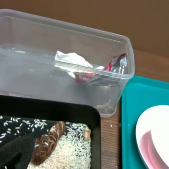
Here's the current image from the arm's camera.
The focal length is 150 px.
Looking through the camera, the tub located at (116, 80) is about 24.2 centimetres away.
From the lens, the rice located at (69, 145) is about 24.6 centimetres away.
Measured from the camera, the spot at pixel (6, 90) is 31.1 centimetres away.
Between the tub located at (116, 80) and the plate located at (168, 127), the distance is 15.6 centimetres.
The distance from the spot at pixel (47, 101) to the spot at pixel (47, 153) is 8.0 centimetres.
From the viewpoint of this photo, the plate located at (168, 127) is 28.5 centimetres away.
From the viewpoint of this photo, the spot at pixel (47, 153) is 21.9 centimetres away.
